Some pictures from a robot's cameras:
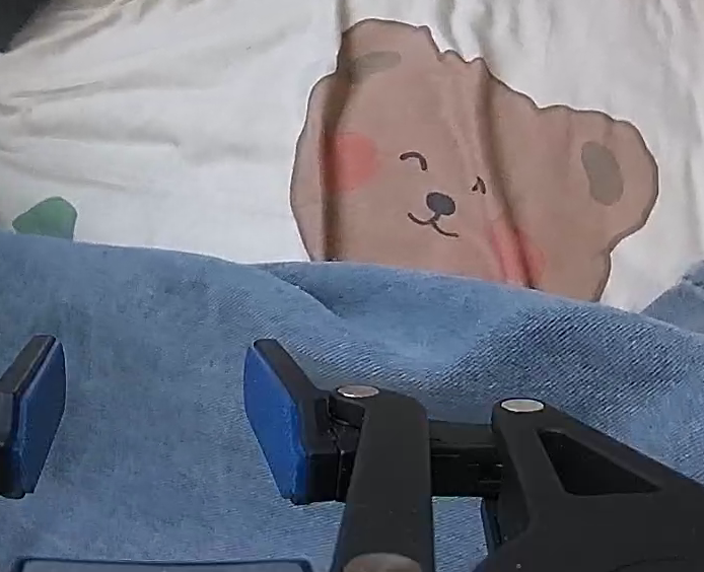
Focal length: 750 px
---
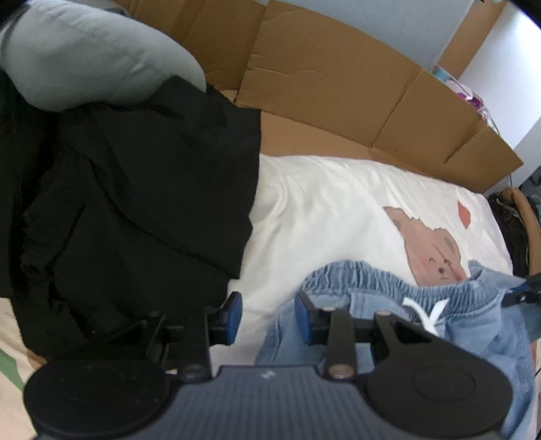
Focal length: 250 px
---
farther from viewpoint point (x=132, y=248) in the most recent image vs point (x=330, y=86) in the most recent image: Point (x=330, y=86) in the most recent image.
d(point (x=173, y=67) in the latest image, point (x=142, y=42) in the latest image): 0.042 meters.
